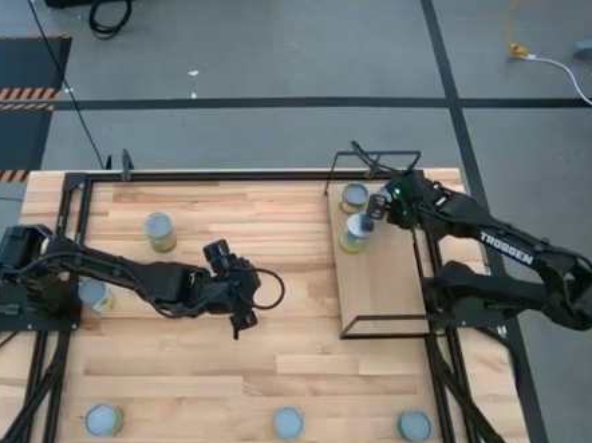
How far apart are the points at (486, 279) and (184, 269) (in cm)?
60.0
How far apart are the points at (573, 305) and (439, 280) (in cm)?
26.0
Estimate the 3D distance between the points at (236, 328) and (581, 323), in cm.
57.9
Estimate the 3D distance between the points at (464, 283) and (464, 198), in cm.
19.4
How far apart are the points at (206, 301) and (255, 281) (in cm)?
10.7
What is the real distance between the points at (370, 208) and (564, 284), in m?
0.386
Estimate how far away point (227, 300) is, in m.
0.693
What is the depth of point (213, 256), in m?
0.845
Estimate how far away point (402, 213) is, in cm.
92.9
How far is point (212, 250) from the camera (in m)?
0.844
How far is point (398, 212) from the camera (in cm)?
95.1
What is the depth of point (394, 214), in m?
0.974
